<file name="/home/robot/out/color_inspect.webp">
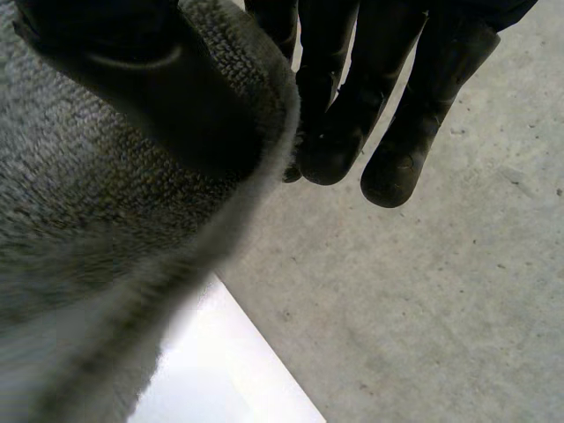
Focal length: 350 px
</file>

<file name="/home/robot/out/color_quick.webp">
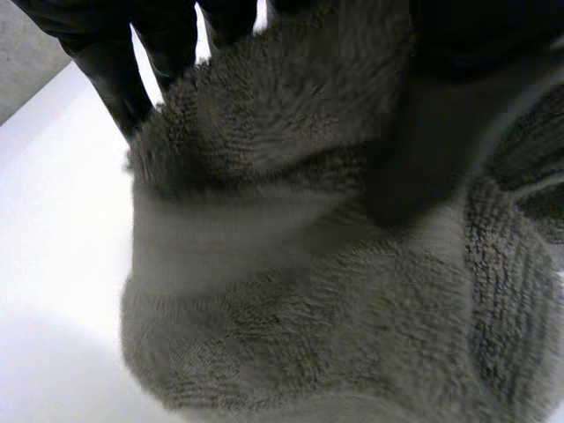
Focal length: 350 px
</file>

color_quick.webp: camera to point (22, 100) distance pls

About 21.5 inches

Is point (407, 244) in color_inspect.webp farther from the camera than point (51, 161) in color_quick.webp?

Yes

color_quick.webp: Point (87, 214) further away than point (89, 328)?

Yes

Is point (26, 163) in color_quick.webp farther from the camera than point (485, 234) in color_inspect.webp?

No

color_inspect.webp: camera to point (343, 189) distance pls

About 28.0 inches

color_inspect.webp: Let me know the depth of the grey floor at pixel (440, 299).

About 24.7 inches

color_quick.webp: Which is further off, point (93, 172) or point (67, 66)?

Point (67, 66)

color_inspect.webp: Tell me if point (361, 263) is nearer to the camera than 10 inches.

No

